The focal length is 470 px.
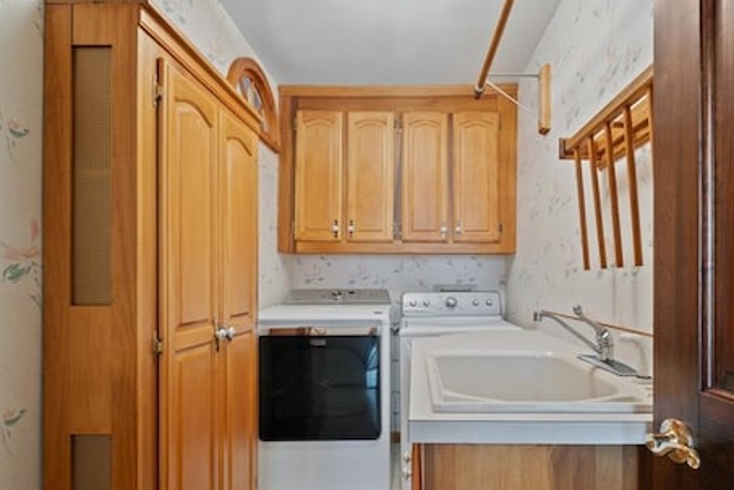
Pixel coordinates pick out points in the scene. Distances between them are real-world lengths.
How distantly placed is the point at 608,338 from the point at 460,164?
1919 mm

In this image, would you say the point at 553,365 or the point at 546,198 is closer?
the point at 553,365

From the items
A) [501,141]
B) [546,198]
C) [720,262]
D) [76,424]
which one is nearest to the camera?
[720,262]

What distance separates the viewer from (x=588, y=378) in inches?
49.3

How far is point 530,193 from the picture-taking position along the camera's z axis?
259 centimetres

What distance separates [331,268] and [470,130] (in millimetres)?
1335

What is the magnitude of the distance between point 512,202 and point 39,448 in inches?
104

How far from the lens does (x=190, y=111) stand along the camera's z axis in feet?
4.71

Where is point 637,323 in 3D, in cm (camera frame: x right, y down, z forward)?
(77, 22, 124)

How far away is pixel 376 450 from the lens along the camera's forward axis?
237 centimetres

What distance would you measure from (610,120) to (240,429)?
1.64m

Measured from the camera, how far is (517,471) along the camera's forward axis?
2.88 ft

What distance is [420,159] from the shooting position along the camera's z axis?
306 cm

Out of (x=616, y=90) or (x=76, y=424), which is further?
(x=616, y=90)

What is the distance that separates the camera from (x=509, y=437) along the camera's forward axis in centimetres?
86

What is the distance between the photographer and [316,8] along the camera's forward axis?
7.57 feet

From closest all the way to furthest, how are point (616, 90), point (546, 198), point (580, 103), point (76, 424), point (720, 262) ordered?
point (720, 262), point (76, 424), point (616, 90), point (580, 103), point (546, 198)

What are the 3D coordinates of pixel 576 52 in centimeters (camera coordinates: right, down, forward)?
(86, -78, 188)

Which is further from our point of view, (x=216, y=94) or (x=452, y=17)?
(x=452, y=17)

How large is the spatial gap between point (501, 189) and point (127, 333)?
7.96 ft

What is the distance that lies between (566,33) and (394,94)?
1.29 m

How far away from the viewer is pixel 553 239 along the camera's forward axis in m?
2.11

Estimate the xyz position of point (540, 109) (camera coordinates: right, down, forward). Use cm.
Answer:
(87, -67, 229)
